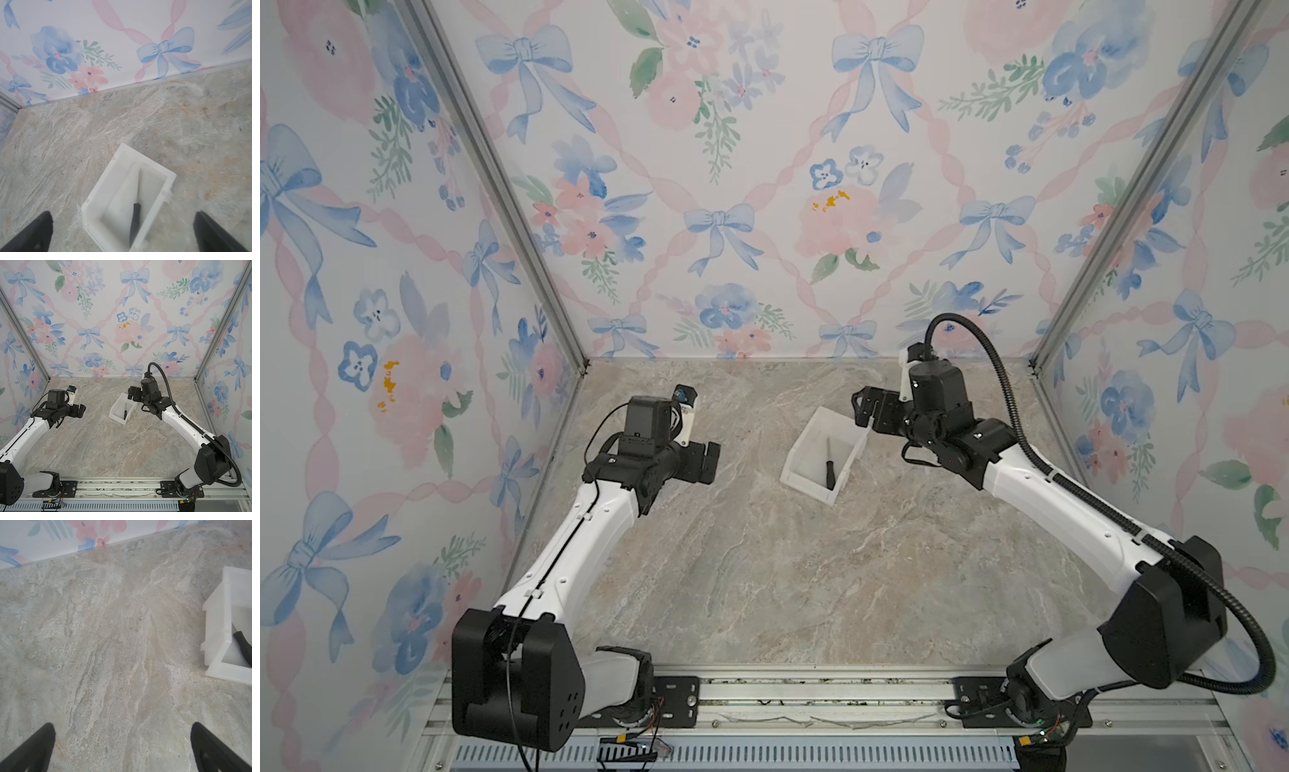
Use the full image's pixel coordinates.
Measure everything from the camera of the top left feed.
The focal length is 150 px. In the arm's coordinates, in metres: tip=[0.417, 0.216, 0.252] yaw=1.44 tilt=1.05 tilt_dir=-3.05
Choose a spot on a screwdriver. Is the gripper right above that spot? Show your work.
Screwdriver: at (134, 220)
Going straight down, the gripper lands at: (175, 227)
Error right in the picture ≈ -0.076 m
Error up in the picture ≈ 0.012 m
Picture right, in the arm's axes = (cos(yaw), sin(yaw)) = (cos(1.44), sin(1.44)) = (0.130, 0.991)
Picture up, in the arm's axes = (-sin(yaw), cos(yaw)) = (-0.991, 0.130)
Move = error right × picture right + error up × picture up = -0.076 × (0.130, 0.991) + 0.012 × (-0.991, 0.130) = (-0.022, -0.074) m
Target = tip + move = (0.417, 0.216) + (-0.022, -0.074) = (0.395, 0.142) m
Distance to move = √((-0.022)² + (-0.074)²) = 0.077 m
Lined up (within 0.02 m)? 0.077 ≥ 0.02, so no
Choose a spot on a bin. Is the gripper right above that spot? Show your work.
Bin: at (103, 185)
Going straight down, the gripper lands at: (175, 227)
Error right in the picture ≈ -0.121 m
Error up in the picture ≈ 0.067 m
Picture right, in the arm's axes = (cos(yaw), sin(yaw)) = (cos(1.44), sin(1.44)) = (0.130, 0.991)
Picture up, in the arm's axes = (-sin(yaw), cos(yaw)) = (-0.991, 0.130)
Move = error right × picture right + error up × picture up = -0.121 × (0.130, 0.991) + 0.067 × (-0.991, 0.130) = (-0.082, -0.111) m
Target = tip + move = (0.417, 0.216) + (-0.082, -0.111) = (0.335, 0.105) m
Distance to move = √((-0.082)² + (-0.111)²) = 0.138 m
Lined up (within 0.02 m)? 0.138 ≥ 0.02, so no
